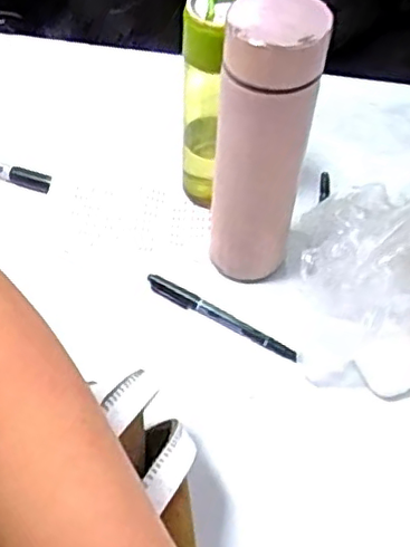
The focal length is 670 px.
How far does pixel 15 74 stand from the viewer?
78.1 cm

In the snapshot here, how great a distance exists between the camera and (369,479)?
1.570 ft

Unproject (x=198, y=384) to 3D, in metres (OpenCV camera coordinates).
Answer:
(-0.006, 0.087, 0.529)

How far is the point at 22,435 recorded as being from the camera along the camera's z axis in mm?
267

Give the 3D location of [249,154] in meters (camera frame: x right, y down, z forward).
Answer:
(0.029, -0.080, 0.460)

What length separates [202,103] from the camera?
67.2cm

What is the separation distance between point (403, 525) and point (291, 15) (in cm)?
33.5

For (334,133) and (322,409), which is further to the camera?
(334,133)

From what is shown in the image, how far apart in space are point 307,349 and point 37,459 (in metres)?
0.301

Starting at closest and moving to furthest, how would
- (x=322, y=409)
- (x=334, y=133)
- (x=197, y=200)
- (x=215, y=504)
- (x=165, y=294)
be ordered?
(x=215, y=504)
(x=322, y=409)
(x=165, y=294)
(x=197, y=200)
(x=334, y=133)

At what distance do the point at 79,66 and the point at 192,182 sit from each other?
0.251 meters

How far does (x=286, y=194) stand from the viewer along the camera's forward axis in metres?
0.473

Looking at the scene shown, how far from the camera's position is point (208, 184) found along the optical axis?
2.051 feet

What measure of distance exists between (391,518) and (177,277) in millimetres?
242

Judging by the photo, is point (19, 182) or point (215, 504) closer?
point (215, 504)

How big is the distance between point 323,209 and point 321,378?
0.465 feet

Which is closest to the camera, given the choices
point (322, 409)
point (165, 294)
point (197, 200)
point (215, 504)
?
point (215, 504)

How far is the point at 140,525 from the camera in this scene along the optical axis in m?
0.275

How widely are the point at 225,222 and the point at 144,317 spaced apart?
0.366 feet

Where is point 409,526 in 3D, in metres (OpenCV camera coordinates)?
(0.135, 0.168, 0.462)

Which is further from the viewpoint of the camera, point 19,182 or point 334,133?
point 334,133

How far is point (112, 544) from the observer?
0.263 metres

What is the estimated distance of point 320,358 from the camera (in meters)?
0.524
